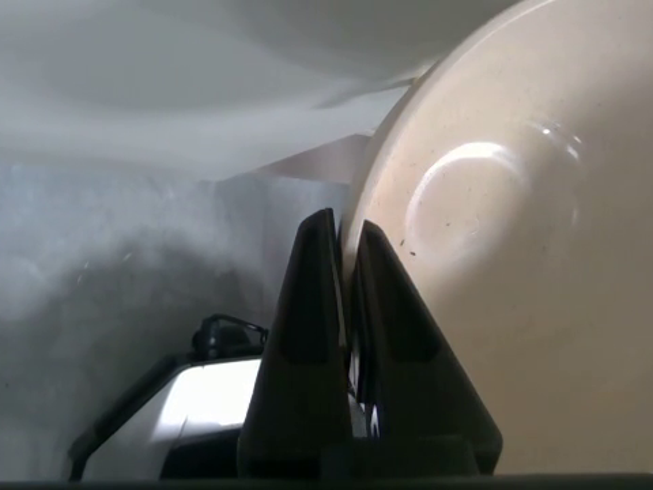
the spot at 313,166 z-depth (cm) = 70.9
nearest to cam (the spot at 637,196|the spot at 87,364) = spot at 637,196
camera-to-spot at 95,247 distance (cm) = 65.9
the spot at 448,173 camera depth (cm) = 16.5
